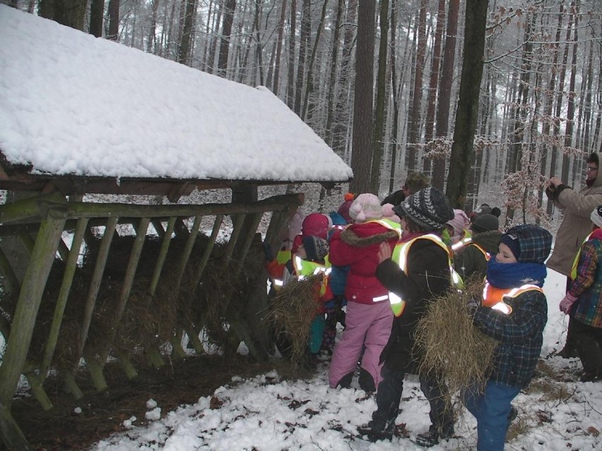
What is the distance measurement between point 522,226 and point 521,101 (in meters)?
14.9

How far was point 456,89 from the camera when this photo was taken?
28.6 meters

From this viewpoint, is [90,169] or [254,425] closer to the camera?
[90,169]

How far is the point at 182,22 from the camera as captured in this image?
21641 millimetres

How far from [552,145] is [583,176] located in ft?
87.7

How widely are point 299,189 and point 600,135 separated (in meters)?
21.2

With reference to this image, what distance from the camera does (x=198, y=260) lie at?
4555mm

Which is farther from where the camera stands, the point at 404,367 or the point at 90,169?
the point at 404,367

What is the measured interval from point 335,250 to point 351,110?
2217cm

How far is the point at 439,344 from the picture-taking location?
3100mm

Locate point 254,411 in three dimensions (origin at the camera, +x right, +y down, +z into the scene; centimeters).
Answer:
(-41, 166, 414)

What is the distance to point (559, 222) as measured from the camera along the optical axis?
923 inches

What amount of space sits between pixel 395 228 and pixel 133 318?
2481 mm

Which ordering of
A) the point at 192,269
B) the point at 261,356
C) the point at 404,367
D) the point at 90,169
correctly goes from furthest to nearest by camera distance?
the point at 261,356
the point at 192,269
the point at 404,367
the point at 90,169

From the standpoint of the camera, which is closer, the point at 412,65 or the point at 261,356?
the point at 261,356

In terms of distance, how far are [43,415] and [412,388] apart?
3.36 metres

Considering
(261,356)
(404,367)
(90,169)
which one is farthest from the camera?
(261,356)

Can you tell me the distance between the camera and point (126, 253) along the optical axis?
452 cm

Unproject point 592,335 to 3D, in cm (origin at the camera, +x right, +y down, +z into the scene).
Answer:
(299, 113, 476)

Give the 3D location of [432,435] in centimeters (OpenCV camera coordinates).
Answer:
(103, 165, 364)

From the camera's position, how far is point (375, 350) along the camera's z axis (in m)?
4.54

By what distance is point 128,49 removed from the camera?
4.30m

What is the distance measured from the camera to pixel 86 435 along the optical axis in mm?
3609
